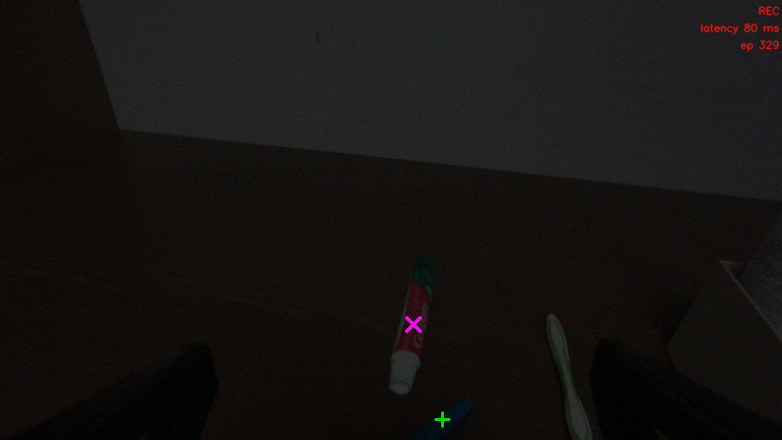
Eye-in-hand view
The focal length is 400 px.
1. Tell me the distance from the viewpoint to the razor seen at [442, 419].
9.7 inches
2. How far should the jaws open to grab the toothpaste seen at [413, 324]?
0.9 inches
